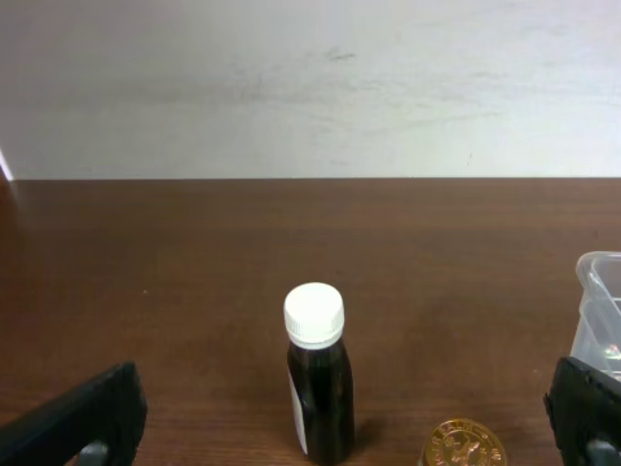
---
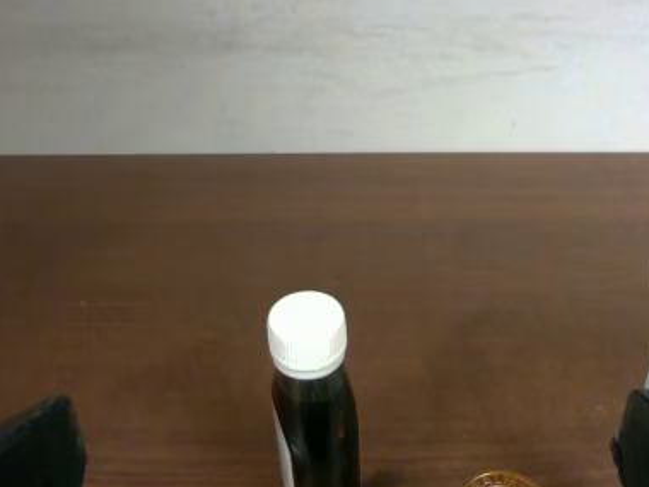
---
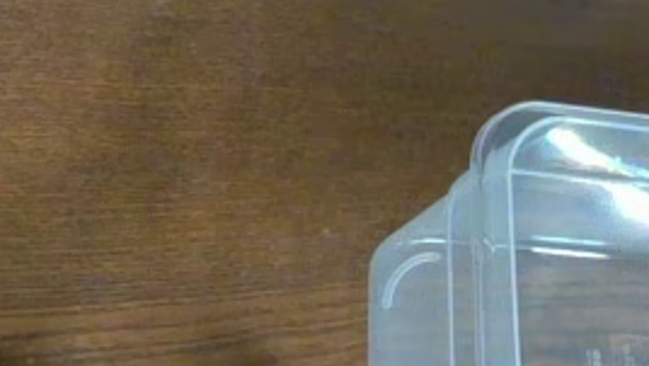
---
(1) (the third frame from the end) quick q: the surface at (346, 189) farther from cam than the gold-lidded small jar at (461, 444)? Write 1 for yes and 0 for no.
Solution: 1
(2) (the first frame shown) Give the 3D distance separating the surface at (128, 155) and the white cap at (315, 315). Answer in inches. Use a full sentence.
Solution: Measured in 3D, the distance from the surface at (128, 155) to the white cap at (315, 315) is 21.3 inches.
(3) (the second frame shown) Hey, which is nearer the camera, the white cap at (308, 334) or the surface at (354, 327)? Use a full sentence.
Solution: From the camera's viewpoint, the closer of the white cap at (308, 334) and the surface at (354, 327) is the white cap at (308, 334).
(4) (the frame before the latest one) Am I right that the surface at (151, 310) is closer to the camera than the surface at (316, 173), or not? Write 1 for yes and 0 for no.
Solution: 1
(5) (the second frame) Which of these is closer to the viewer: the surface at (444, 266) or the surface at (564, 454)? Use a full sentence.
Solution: For the surface at (444, 266) versus the surface at (564, 454), closer to the camera is the surface at (564, 454).
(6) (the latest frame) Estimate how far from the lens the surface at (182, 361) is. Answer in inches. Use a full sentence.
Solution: The surface at (182, 361) appears at a camera distance of 10.4 inches.
